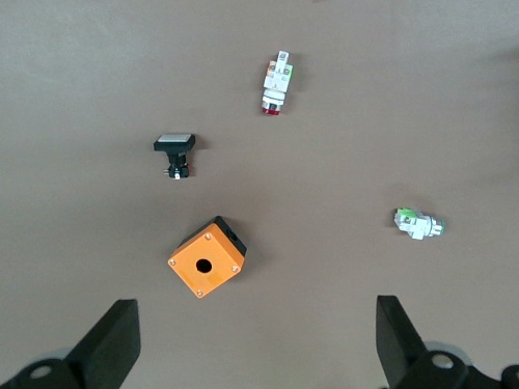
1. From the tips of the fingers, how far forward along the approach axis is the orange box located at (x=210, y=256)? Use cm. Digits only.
37.1
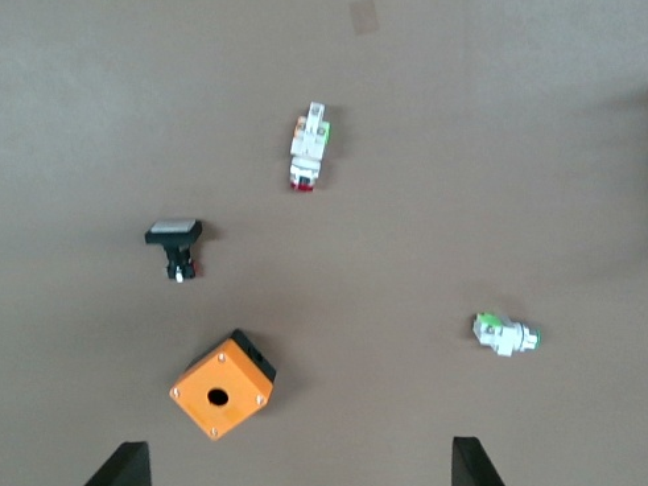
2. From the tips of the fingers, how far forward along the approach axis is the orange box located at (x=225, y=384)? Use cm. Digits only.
34.3
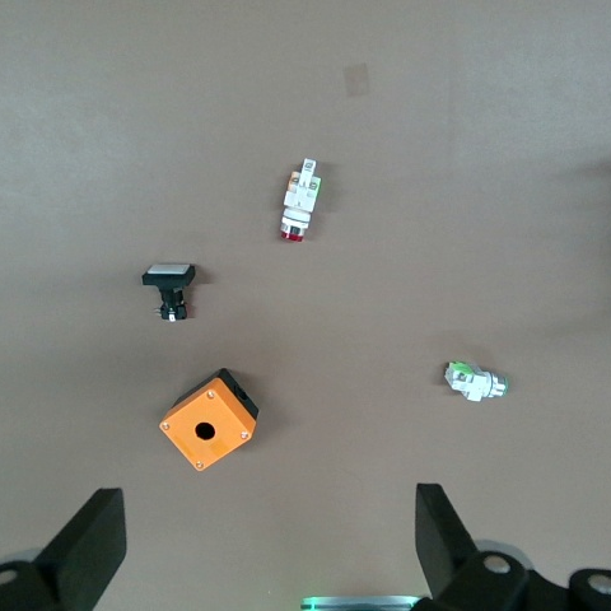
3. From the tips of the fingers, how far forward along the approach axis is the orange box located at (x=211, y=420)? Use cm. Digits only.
35.9
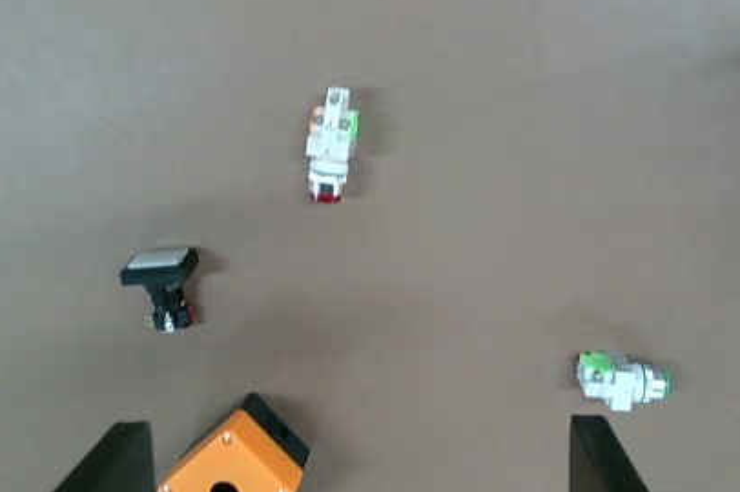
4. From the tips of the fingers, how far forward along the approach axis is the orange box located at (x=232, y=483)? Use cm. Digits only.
32.9
